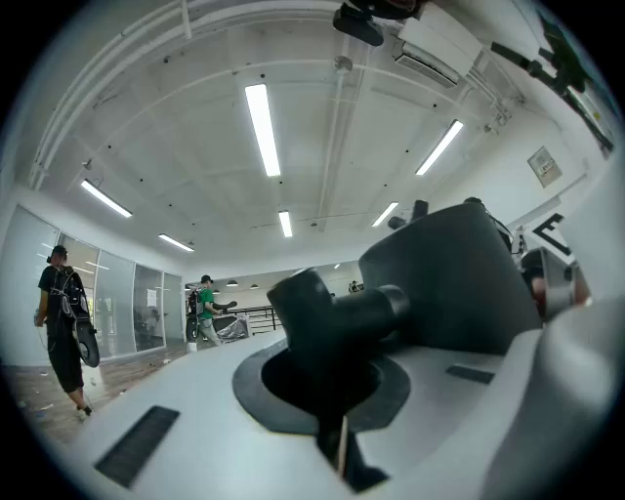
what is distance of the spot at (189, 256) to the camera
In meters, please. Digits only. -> 4.75
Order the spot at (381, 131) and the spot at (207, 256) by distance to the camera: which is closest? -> spot at (381, 131)
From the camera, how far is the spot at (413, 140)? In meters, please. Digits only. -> 2.14
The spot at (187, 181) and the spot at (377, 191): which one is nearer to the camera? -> spot at (187, 181)
